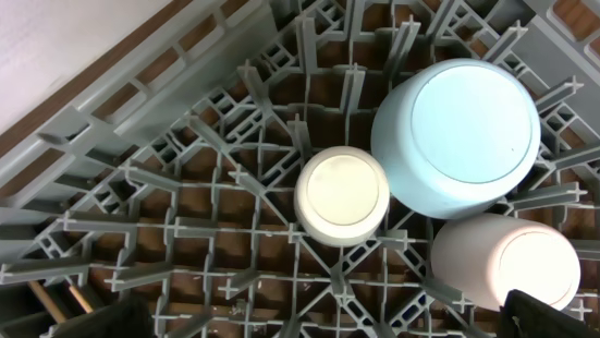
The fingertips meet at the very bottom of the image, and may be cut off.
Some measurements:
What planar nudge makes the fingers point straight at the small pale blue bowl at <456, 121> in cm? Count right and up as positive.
(9.0, 1.9)
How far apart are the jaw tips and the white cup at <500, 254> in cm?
16.9
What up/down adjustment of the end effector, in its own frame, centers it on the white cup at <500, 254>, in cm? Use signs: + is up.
-5.4
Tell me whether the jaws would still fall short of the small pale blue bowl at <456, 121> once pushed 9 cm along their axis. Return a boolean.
True
